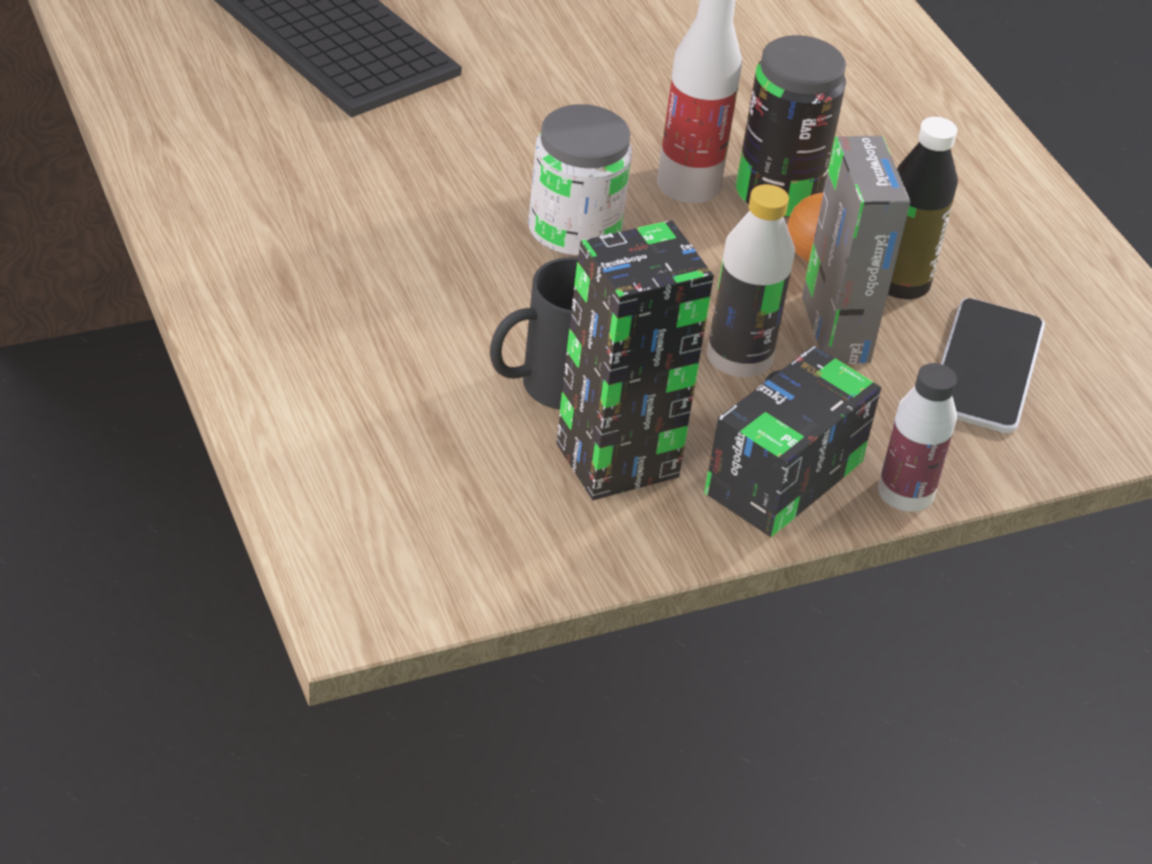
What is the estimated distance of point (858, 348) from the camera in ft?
6.180

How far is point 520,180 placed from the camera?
6.693 ft

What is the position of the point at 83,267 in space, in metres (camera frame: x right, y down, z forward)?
(-0.701, -0.234, 3.165)

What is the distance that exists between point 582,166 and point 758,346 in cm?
21.9

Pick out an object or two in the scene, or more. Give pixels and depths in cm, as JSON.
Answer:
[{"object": "jar", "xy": [579, 177], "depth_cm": 190.1}, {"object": "bottle", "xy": [753, 287], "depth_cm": 180.4}]

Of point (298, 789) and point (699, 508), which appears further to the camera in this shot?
point (298, 789)

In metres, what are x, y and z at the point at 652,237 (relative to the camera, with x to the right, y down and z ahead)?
(0.057, -0.145, 1.656)

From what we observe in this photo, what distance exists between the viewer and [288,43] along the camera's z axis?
7.024 feet

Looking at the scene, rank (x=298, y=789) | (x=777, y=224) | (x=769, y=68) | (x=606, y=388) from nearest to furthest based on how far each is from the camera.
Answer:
(x=606, y=388), (x=777, y=224), (x=769, y=68), (x=298, y=789)

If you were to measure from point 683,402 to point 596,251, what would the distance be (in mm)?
150

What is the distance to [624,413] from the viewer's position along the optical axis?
5.553 ft

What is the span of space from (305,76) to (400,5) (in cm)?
16.5

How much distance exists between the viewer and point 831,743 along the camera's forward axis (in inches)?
110.77

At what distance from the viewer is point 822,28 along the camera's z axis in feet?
7.454

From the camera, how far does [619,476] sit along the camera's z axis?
5.714 ft

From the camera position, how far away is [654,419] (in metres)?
1.713

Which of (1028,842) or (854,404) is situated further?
(1028,842)

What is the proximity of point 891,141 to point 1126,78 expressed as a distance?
6.566 feet
